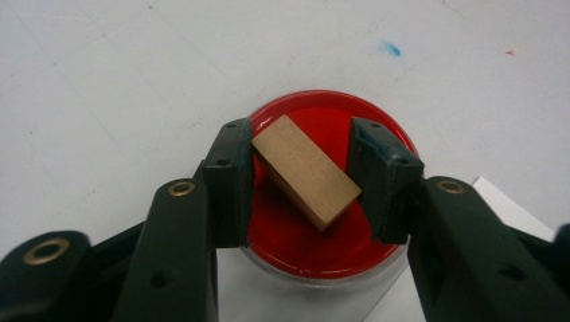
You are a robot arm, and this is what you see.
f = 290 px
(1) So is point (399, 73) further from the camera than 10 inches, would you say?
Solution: No
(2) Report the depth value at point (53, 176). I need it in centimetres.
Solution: 13.1 centimetres
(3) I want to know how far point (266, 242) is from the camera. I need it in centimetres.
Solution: 10.4 centimetres
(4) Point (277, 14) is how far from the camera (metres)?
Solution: 0.163 metres
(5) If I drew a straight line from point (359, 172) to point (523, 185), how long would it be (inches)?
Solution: 3.5 inches
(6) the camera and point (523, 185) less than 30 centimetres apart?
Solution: Yes
